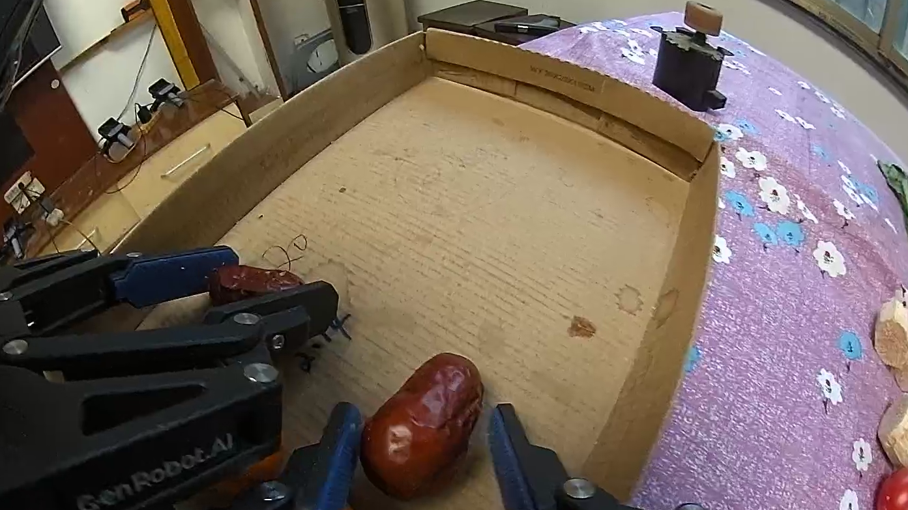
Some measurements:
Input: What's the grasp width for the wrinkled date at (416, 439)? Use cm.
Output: 2.7 centimetres.
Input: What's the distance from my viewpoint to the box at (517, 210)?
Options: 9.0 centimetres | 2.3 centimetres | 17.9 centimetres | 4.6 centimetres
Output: 17.9 centimetres
